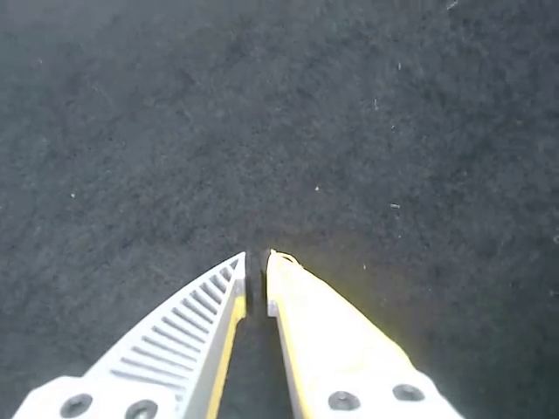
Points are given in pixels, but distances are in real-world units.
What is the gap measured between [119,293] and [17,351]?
0.039 meters

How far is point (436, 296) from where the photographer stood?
12.5 cm

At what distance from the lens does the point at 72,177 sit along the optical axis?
14.3 cm

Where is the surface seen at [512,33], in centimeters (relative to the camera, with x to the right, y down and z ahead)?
(8.5, -6.0, 13.9)

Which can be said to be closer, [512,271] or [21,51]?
[512,271]

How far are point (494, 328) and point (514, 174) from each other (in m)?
0.050

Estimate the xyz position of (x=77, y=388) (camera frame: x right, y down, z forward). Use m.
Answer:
(-0.035, 0.033, 0.072)

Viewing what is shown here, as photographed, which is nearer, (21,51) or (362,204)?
(362,204)

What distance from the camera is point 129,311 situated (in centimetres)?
13.3

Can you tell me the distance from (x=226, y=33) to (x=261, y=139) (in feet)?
0.143

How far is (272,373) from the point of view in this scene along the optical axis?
0.127 metres

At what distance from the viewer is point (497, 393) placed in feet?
0.390

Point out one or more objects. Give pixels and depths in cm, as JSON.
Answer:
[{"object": "black cloth", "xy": [349, 106], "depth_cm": 13.9}]

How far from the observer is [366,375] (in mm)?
77

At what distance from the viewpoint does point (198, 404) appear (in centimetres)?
7.9

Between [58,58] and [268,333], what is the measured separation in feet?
0.421

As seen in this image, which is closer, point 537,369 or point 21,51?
point 537,369

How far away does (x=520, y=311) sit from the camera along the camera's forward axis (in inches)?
4.82
